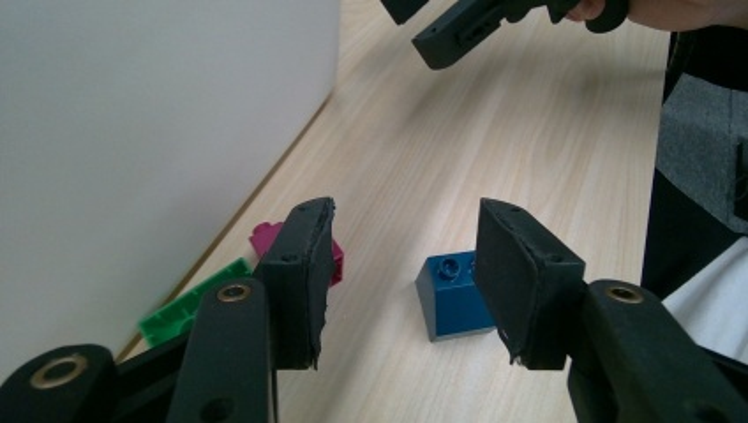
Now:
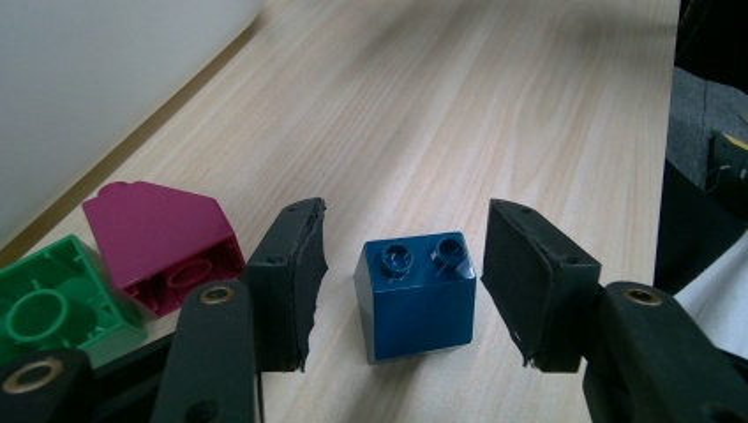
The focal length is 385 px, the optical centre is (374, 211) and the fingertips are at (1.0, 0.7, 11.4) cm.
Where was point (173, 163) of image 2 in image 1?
[282, 205]
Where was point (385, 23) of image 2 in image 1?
[424, 88]
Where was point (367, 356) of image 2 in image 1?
[429, 337]
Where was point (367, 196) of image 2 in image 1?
[420, 224]
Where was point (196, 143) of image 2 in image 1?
[296, 190]
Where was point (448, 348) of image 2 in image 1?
[484, 329]
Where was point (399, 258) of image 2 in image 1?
[450, 267]
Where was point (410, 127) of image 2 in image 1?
[448, 170]
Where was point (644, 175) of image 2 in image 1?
[634, 199]
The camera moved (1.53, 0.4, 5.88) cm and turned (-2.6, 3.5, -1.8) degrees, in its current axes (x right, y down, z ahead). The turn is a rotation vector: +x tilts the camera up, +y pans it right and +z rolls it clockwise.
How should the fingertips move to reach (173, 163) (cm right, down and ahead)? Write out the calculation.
Match in image 1: (282, 205)
Lens distortion: small
Corrected for the turn = (282, 205) rotated by (2.6, -3.5, 1.8) degrees = (257, 184)
Parallax in x = 257 - 173 = 84 px
Pixels from centre = 257 - 374 = -117 px
Depth = (focal length * move right - pixels from centre * move ahead) / parallax = (385 * 1.53 - (-117) * 5.88) / 84 = (589.05 - (-687.96)) / 84 = 1277.01 / 84 = 15.2 cm
Right of the camera = (x - centre x) * depth / focal length = (173 - 374) * 15.2 / 385 = -7.9 cm
Down from the camera = (y - centre y) * depth / focal length = (163 - 211) * 15.2 / 385 = -1.9 cm
From the fingertips = (right, down, depth) - fingertips = (-7.9, -1.9, 15.2) - (1.0, 0.7, 11.4) = (-8.9, -2.6, 3.8) cm
Between the fingers? no
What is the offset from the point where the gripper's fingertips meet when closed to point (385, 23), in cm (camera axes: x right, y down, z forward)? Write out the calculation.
Match in image 1: (424, 88)
Lens distortion: small
Corrected for the turn = (424, 88) rotated by (2.6, -3.5, 1.8) degrees = (405, 71)
Parallax in y = 71 - 23 = 48 px
Pixels from centre = 71 - 211 = -140 px
Depth = (focal length * move down - pixels from centre * move ahead) / parallax = (385 * 0.4 - (-140) * 5.88) / 48 = (154 - (-823.2)) / 48 = 977.2 / 48 = 20.4 cm
Right of the camera = (x - centre x) * depth / focal length = (385 - 374) * 20.4 / 385 = 0.6 cm
Down from the camera = (y - centre y) * depth / focal length = (23 - 211) * 20.4 / 385 = -10.0 cm
From the fingertips = (right, down, depth) - fingertips = (0.6, -10.0, 20.4) - (1.0, 0.7, 11.4) = (-0.4, -10.7, 9.0) cm
Between the fingers? no
